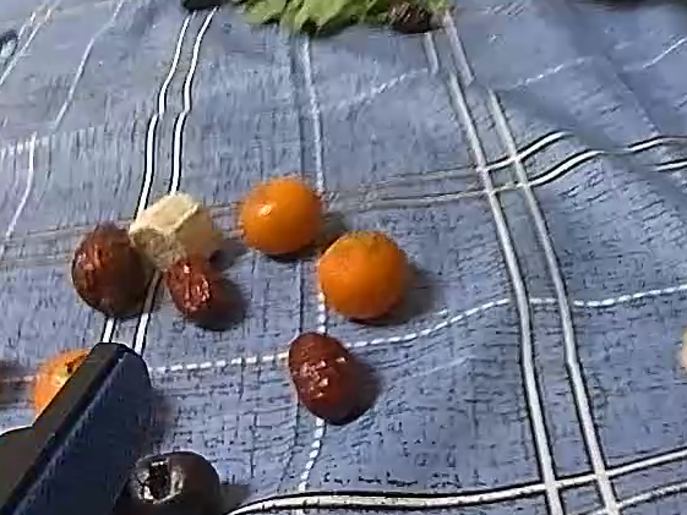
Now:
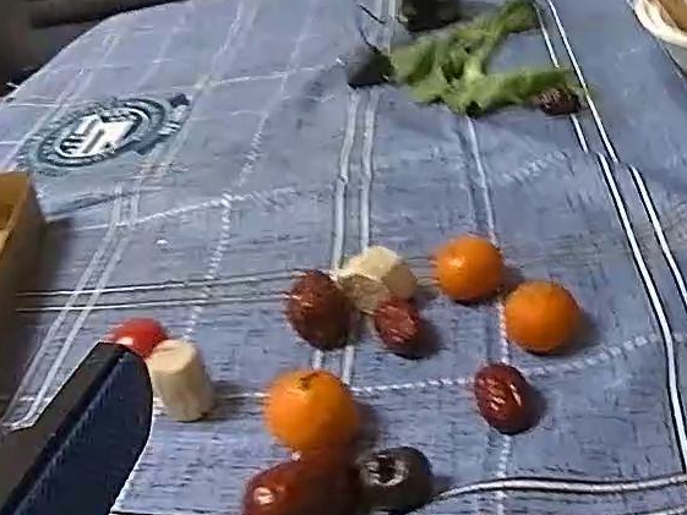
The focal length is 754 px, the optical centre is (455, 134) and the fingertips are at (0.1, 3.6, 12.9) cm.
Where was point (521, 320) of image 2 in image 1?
[333, 279]
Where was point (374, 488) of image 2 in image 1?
[145, 505]
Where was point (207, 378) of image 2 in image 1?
out of view
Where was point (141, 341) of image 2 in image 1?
out of view
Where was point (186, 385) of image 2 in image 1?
out of view
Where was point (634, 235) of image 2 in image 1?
[488, 171]
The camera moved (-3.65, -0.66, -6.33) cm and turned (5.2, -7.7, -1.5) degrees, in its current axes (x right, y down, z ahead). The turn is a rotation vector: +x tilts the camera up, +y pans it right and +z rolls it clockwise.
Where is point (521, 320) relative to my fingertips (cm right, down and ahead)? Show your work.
Match in image 1: (333, 279)
Lens distortion: small
Without the rotation = (333, 279) rotated by (-5.2, 7.7, 1.5) degrees = (429, 347)
Disparity in x = 429 - 521 = -92 px
Pixels from centre = 429 - 455 = -26 px
Depth = (focal length * move right - pixels from centre * move ahead) / disparity = (754 * (-3.65) - (-26) * (-6.33)) / (-92) = (-2752.1 - 164.58) / (-92) = -2916.68 / (-92) = 31.7 cm
Right of the camera: about 2.9 cm
Down from the camera: about 8.0 cm
Offset = (right, down, depth) - fingertips = (2.9, 8.0, 31.7) - (0.1, 3.6, 12.9) = (2.8, 4.4, 18.8) cm
If I closed now, would that point be between the fingertips? no
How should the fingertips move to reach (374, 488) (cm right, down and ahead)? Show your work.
Match in image 1: (145, 505)
Lens distortion: too large to triangulate
Depth: about 24.2 cm
Right of the camera: about -2.8 cm
Down from the camera: about 12.4 cm
Offset = (right, down, depth) - fingertips = (-2.8, 12.4, 24.2) - (0.1, 3.6, 12.9) = (-2.9, 8.8, 11.3) cm
If I closed now, would that point be between the fingertips? no
